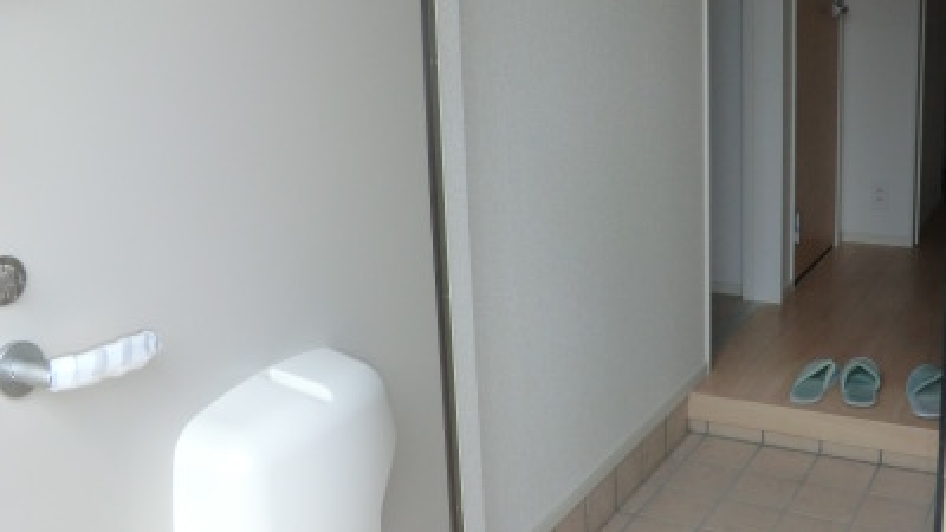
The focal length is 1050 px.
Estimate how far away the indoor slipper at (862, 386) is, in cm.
280.3
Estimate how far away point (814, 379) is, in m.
2.799
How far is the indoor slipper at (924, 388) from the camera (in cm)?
271.5
